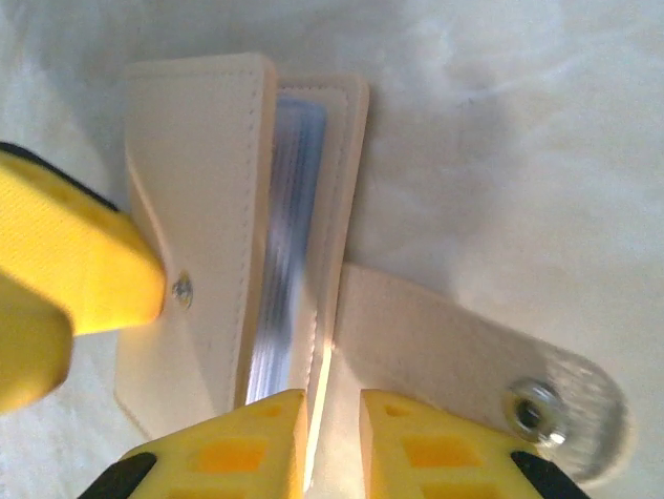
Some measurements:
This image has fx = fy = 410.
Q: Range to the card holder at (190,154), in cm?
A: 9.8cm
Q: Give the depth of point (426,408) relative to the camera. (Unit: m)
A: 0.079m
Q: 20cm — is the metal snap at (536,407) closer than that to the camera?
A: yep
